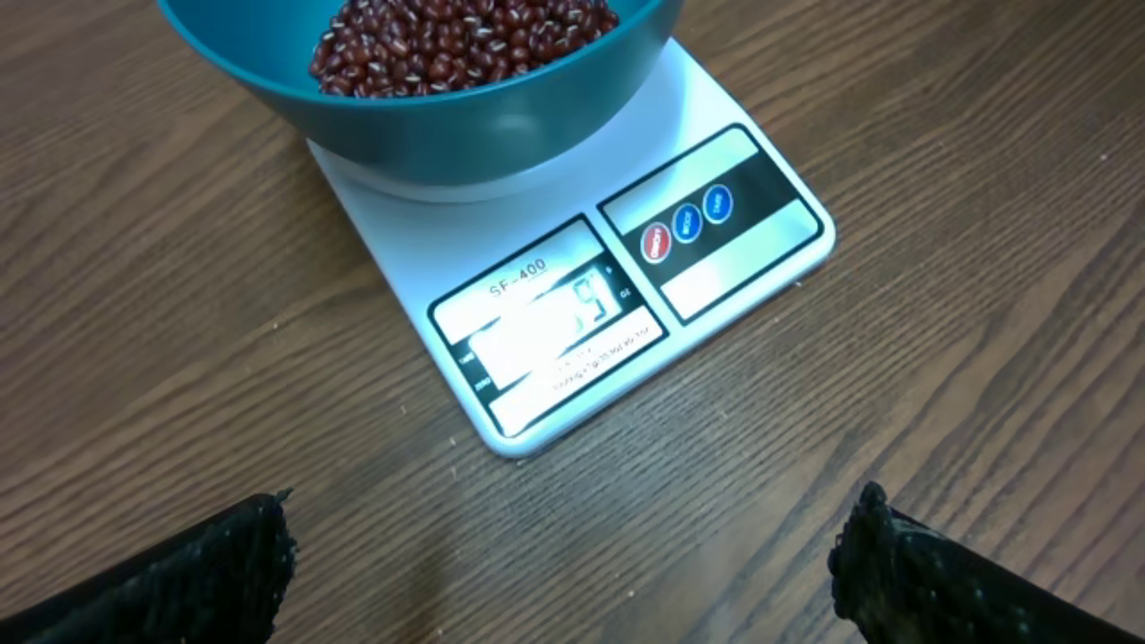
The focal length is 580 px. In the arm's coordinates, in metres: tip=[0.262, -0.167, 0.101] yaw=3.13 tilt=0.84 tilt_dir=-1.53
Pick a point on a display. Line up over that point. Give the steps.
Display: pixel (544, 326)
Spot straight below the gripper: (586, 545)
Offset right in the picture ≈ -0.014 m
Offset up in the picture ≈ 0.072 m
Picture right, in the arm's axes = (cos(yaw), sin(yaw)) = (cos(3.13), sin(3.13)) = (-1.000, 0.012)
Picture up, in the arm's axes = (-sin(yaw), cos(yaw)) = (-0.012, -1.000)
Move = offset right × picture right + offset up × picture up = -0.014 × (-1.000, 0.012) + 0.072 × (-0.012, -1.000) = (0.013, -0.072) m
Goal = tip + move = (0.262, -0.167) + (0.013, -0.072) = (0.275, -0.239) m
Distance to move = √(0.013² + (-0.072)²) = 0.073 m
Lined up before moving (within 0.02 m)? 0.073 ≥ 0.02, so no
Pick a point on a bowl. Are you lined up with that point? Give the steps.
Bowl: pixel (483, 124)
Spot straight below the gripper: (586, 545)
Offset right in the picture ≈ -0.023 m
Offset up in the picture ≈ 0.097 m
Picture right, in the arm's axes = (cos(yaw), sin(yaw)) = (cos(3.13), sin(3.13)) = (-1.000, 0.012)
Picture up, in the arm's axes = (-sin(yaw), cos(yaw)) = (-0.012, -1.000)
Move = offset right × picture right + offset up × picture up = -0.023 × (-1.000, 0.012) + 0.097 × (-0.012, -1.000) = (0.022, -0.097) m
Goal = tip + move = (0.262, -0.167) + (0.022, -0.097) = (0.284, -0.264) m
Distance to move = √(0.022² + (-0.097)²) = 0.099 m
Lined up (within 0.02 m)? 0.099 ≥ 0.02, so no
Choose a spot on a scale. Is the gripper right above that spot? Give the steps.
Scale: pixel (752, 251)
Spot straight below the gripper: (586, 545)
Offset right in the picture ≈ 0.061 m
Offset up in the picture ≈ 0.102 m
Picture right, in the arm's axes = (cos(yaw), sin(yaw)) = (cos(3.13), sin(3.13)) = (-1.000, 0.012)
Picture up, in the arm's axes = (-sin(yaw), cos(yaw)) = (-0.012, -1.000)
Move = offset right × picture right + offset up × picture up = 0.061 × (-1.000, 0.012) + 0.102 × (-0.012, -1.000) = (-0.062, -0.101) m
Goal = tip + move = (0.262, -0.167) + (-0.062, -0.101) = (0.200, -0.268) m
Distance to move = √((-0.062)² + (-0.101)²) = 0.119 m
Lined up (within 0.02 m)? 0.119 ≥ 0.02, so no
